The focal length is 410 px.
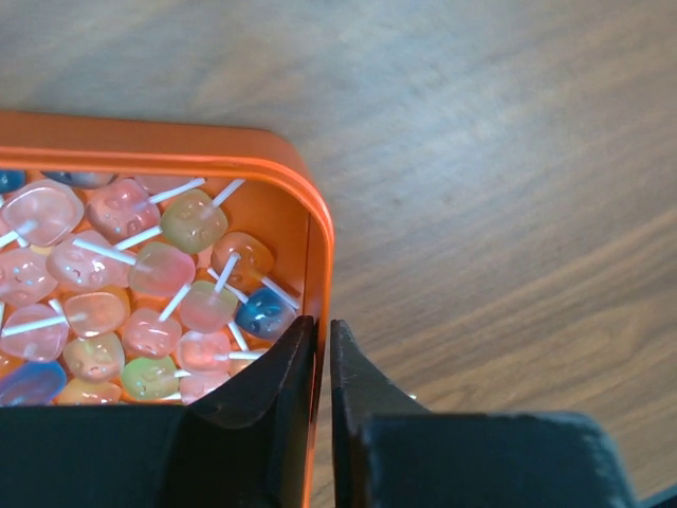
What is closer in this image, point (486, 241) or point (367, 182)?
point (367, 182)

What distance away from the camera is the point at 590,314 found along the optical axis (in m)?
0.215

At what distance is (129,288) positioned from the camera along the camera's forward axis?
153 millimetres

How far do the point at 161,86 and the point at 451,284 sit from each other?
0.141 m

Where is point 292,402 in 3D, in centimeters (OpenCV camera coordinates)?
(-1.0, 2.7, 7.8)

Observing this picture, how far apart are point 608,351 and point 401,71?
0.637 feet

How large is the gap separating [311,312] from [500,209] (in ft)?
0.309

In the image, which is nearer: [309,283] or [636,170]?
[309,283]

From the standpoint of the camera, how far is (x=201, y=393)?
174 mm

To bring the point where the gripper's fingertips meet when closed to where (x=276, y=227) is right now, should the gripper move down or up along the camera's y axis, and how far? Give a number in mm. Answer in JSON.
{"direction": "up", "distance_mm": 36}

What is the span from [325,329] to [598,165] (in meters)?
0.143

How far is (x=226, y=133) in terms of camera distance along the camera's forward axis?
0.444 feet

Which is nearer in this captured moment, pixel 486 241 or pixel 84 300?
pixel 84 300

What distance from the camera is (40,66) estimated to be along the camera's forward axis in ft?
0.417

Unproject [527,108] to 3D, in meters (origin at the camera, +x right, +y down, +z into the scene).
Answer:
(0.072, -0.059, 0.162)

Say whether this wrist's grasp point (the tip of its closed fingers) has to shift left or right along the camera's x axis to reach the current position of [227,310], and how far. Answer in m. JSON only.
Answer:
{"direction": "left", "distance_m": 0.038}

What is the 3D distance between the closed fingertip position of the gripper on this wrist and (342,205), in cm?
4.8

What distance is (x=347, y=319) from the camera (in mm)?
188

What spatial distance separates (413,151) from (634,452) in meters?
0.269

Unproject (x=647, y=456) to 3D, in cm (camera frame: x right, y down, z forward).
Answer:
(20.9, 13.8, 28.2)

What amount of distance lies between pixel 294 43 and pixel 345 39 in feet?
0.057

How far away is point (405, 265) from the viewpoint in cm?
18.2

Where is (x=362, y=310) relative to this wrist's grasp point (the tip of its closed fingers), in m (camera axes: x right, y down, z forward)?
(0.016, 0.000, 0.039)

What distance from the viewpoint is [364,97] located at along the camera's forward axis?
0.490ft

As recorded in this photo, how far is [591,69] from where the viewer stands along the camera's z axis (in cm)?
16.0
